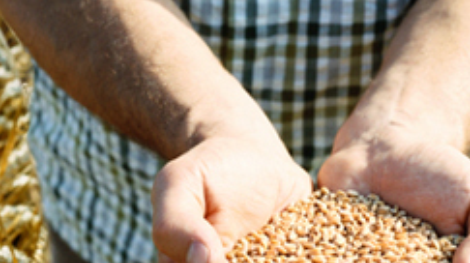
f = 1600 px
Q: Checking: how far is the pile of wheat grain from my camera right now, in cm?
A: 77.5 cm.
Q: Camera-to-spot at pixel (x=411, y=109) range, in cm?
A: 77.0 cm.
Q: Could you estimate how far the spot at pixel (x=262, y=45) is from the camera, in cm?
A: 87.7 cm.
Q: Need depth of the spot at pixel (x=267, y=78) from the camera. (Unit: cm)
A: 88.6 cm.
Q: Quick one: depth of the spot at pixel (x=196, y=118), in cm?
A: 76.0 cm.
Q: What is the Euclidean distance between the spot at pixel (x=196, y=118) and the pile of wheat grain seen at (x=343, y=240), in cm?
A: 9.4 cm.
